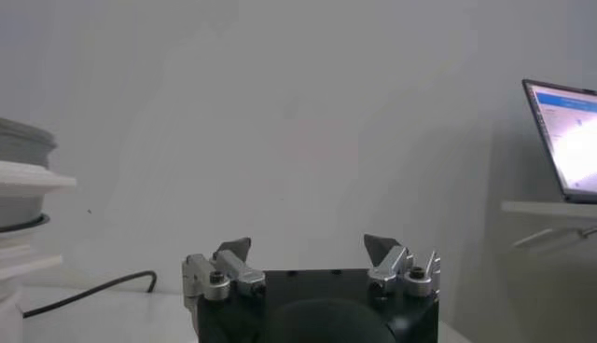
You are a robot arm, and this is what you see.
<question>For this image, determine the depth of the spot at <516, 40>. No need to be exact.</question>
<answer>0.71 metres</answer>
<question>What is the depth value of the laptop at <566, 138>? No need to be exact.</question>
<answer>0.60 metres</answer>
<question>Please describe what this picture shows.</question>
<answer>The picture shows a dark gripper with metallic fittings in front of a plain, pale wall, with stacked white and grey objects and a black cable on the left and an open screen on a shelf on the right.</answer>
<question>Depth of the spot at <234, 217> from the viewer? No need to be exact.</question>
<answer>0.57 metres</answer>
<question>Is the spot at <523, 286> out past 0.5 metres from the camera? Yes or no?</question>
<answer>yes</answer>
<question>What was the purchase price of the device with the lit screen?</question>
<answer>The price of the device cannot be determined from the photograph.</answer>
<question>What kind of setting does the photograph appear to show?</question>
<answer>It shows an indoor space with a plain, pale wall.</answer>
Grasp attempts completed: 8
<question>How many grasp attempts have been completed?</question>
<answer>A total of 8 grasp attempts have been completed.</answer>
